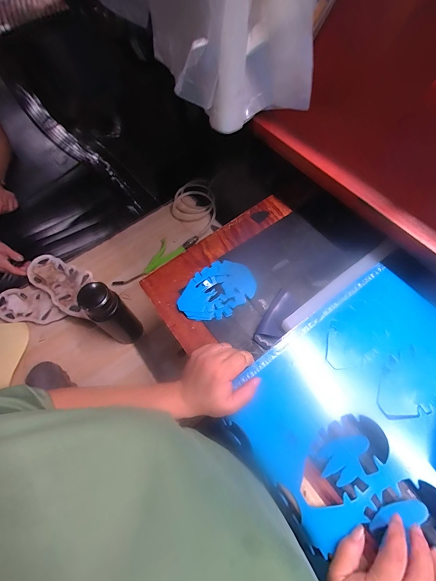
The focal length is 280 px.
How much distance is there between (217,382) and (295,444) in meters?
0.128

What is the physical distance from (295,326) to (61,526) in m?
0.338

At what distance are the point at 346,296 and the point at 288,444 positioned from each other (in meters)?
0.230

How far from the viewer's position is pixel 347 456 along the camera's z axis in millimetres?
357

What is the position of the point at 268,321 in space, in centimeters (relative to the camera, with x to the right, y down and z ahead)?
(8.0, 4.9, 45.2)

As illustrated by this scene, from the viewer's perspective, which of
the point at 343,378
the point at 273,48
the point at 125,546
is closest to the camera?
the point at 125,546

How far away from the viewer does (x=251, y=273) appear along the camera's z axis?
19.78 inches

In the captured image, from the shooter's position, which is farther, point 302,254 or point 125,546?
point 302,254

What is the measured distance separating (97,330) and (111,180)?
1.985 feet

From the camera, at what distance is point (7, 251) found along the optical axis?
830mm

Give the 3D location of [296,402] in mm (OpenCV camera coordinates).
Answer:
(106, 151, 381)

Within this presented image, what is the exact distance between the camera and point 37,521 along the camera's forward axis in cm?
16.7

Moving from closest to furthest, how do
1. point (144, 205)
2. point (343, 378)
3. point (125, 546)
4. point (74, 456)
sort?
1. point (125, 546)
2. point (74, 456)
3. point (343, 378)
4. point (144, 205)

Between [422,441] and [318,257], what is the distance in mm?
307

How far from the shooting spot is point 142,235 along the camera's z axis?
897 mm

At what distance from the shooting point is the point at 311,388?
0.384 m

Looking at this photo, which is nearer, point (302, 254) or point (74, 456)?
point (74, 456)

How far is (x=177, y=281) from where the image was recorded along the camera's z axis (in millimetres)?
519

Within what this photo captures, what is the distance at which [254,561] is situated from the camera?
18.8cm

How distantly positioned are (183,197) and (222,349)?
0.680 meters

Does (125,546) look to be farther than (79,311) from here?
No

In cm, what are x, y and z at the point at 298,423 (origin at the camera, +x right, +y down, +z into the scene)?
(10.5, 17.4, 37.2)

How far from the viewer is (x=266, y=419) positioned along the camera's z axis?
384mm
